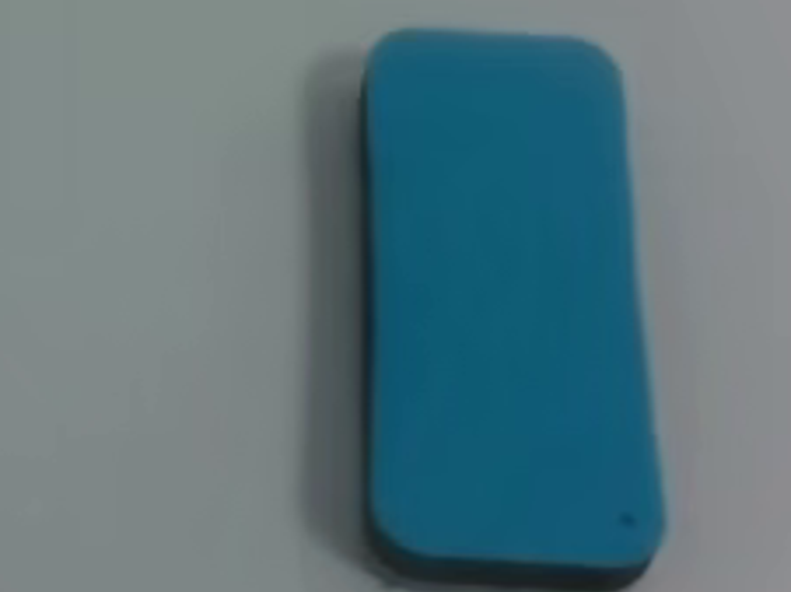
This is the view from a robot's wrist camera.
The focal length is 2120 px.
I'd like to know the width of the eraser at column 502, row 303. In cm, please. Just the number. 4.8
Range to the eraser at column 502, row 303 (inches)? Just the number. 14.5
